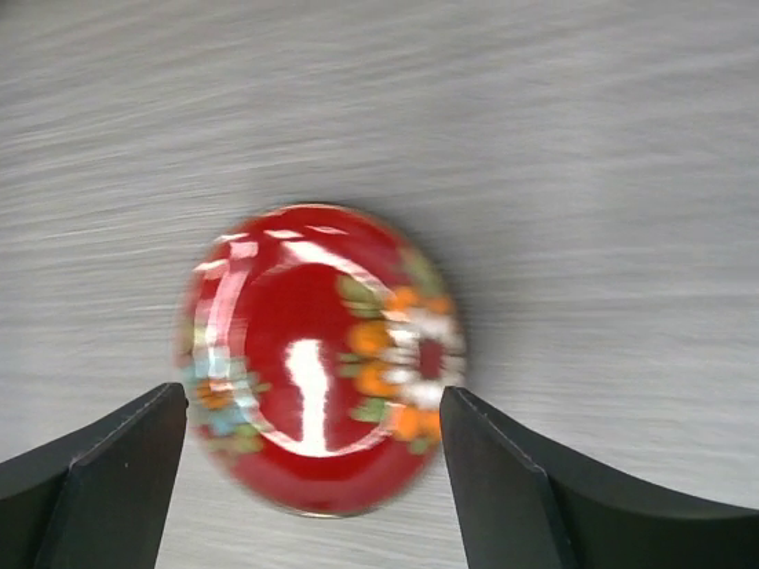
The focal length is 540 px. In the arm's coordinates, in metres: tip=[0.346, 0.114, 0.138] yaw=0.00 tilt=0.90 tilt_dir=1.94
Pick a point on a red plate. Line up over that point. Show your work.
Red plate: at (323, 347)
Going straight down, the gripper lands at: (414, 358)
Gap right in the image: about -0.047 m
Gap up in the image: about 0.003 m
Image right, in the arm's axes = (cos(yaw), sin(yaw)) = (cos(0.00), sin(0.00)) = (1.000, 0.000)
Image up, in the arm's axes = (-sin(yaw), cos(yaw)) = (0.000, 1.000)
Move = gap right * image right + gap up * image up = -0.047 * (1.000, 0.000) + 0.003 * (0.000, 1.000) = (-0.047, 0.003) m
Target = tip + move = (0.346, 0.114) + (-0.047, 0.003) = (0.299, 0.117) m
Length of the move = sqrt((-0.047)^2 + 0.003^2) = 0.047 m
Lined up before the move (within 0.02 m)? 0.047 >= 0.02, so no
